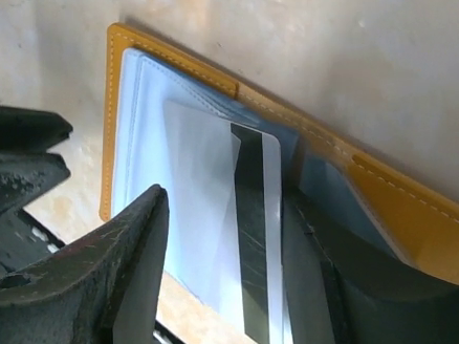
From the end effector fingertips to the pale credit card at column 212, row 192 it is 0.4 inches.
